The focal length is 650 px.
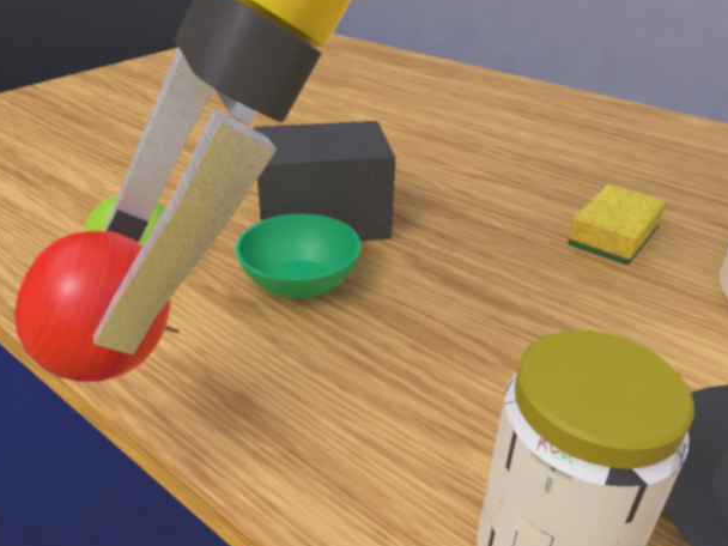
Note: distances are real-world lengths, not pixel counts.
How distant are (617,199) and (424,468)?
36.4 centimetres

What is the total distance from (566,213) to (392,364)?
29.8cm

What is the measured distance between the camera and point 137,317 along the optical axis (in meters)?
0.280

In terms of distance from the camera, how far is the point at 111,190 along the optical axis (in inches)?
27.10

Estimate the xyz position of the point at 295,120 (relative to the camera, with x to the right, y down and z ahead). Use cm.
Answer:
(-9.3, -20.5, 86.6)

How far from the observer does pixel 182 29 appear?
11.76 inches

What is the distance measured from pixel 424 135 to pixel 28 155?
19.02 inches

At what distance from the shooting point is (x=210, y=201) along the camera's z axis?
24.6 centimetres

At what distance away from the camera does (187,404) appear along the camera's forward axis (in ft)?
1.428

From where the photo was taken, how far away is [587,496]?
261 millimetres

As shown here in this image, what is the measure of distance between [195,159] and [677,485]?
1.055ft

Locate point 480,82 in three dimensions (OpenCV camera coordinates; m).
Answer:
(0.182, -0.298, 1.013)

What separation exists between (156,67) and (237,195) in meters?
0.903

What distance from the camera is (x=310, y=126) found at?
2.045 ft

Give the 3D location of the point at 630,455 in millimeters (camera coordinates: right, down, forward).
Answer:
(101, 69, 249)

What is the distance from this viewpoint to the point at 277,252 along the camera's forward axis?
574mm

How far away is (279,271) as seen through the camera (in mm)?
562
